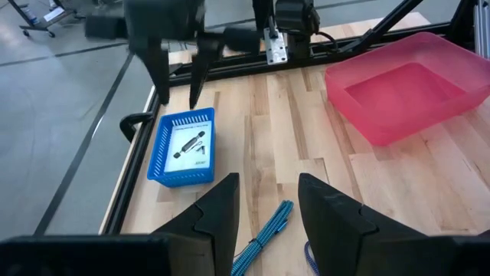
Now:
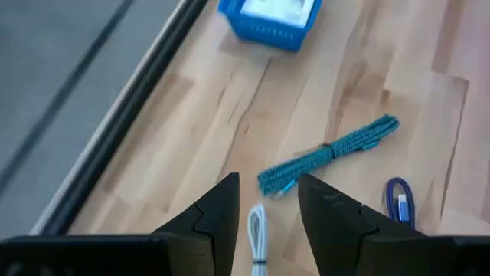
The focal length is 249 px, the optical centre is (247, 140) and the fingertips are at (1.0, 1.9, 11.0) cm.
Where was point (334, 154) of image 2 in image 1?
[261, 244]
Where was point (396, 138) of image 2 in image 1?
[297, 213]
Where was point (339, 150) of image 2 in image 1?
[263, 239]
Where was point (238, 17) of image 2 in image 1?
[163, 176]
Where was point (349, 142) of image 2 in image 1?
[268, 230]
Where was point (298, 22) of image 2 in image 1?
[204, 164]
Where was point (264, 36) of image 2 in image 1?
[185, 180]
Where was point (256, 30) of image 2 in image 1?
[178, 179]
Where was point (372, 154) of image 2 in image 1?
[285, 233]
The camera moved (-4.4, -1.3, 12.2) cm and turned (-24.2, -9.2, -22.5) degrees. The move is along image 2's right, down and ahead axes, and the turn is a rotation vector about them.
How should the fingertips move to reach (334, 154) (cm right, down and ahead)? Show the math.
In image 1: (261, 244)
Lens distortion: small
With the camera's turn undone = (261, 244) rotated by (24.2, 9.2, 22.5) degrees = (280, 141)
Parallax in x = 280 - 334 = -54 px
Pixels from centre = 280 - 247 = 33 px
Depth = (focal length * move right - pixels from centre * move ahead) / parallax = (249 * (-4.4) - 33 * 12.2) / (-54) = (-1095.6 - 402.6) / (-54) = -1498.2 / (-54) = 27.7 cm
Right of the camera = (x - centre x) * depth / focal length = (334 - 247) * 27.7 / 249 = 9.7 cm
Down from the camera = (y - centre y) * depth / focal length = (154 - 140) * 27.7 / 249 = 1.6 cm
Offset = (right, down, depth) - fingertips = (9.7, 1.6, 27.7) - (1.0, 1.9, 11.0) = (8.7, -0.3, 16.7) cm
Between the fingers? no
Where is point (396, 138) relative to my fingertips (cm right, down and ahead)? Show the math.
In image 1: (297, 213)
Lens distortion: small
With the camera's turn undone = (297, 213) rotated by (24.2, 9.2, 22.5) degrees = (325, 130)
Parallax in x = 325 - 396 = -71 px
Pixels from centre = 325 - 247 = 78 px
Depth = (focal length * move right - pixels from centre * move ahead) / parallax = (249 * (-4.4) - 78 * 12.2) / (-71) = (-1095.6 - 951.6) / (-71) = -2047.2 / (-71) = 28.8 cm
Right of the camera: about 17.5 cm
Down from the camera: about -0.2 cm
Offset = (right, down, depth) - fingertips = (17.5, -0.2, 28.8) - (1.0, 1.9, 11.0) = (16.5, -2.1, 17.8) cm
Between the fingers? no
